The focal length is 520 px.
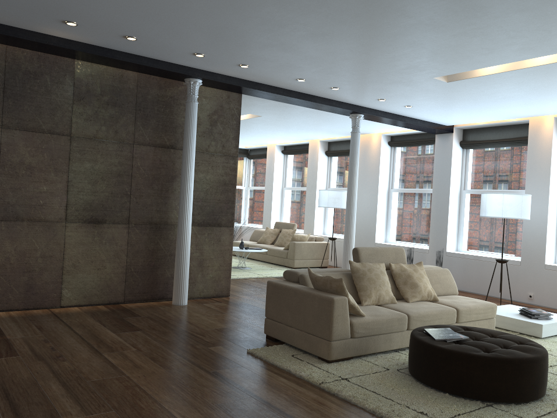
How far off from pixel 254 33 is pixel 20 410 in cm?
370

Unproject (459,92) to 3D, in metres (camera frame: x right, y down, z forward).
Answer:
(2.42, -1.55, 6.89)

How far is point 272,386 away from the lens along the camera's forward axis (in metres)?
3.86

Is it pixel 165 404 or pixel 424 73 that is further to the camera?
pixel 424 73

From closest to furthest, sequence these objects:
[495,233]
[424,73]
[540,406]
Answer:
[540,406] < [424,73] < [495,233]

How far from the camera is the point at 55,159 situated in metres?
5.93

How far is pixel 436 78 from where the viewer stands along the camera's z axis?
6266mm

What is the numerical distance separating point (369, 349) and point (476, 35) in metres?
3.01

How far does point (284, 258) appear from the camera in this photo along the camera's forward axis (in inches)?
441

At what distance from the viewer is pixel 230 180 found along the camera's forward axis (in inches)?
288

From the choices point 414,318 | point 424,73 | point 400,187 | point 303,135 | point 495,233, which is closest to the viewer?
point 414,318

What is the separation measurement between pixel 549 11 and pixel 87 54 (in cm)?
458

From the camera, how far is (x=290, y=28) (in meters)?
4.78

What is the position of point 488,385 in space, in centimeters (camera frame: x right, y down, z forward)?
(151, 126, 371)

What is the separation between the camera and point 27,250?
5.79 meters

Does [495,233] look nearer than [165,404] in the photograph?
No

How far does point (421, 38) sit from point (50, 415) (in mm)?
4286

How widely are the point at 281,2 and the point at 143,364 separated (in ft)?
10.3

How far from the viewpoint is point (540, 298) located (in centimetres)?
818

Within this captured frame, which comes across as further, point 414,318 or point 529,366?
point 414,318

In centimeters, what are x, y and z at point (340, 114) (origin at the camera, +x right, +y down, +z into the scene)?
(109, -165, 904)

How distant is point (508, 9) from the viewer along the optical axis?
403 centimetres

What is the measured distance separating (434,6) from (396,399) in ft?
9.88
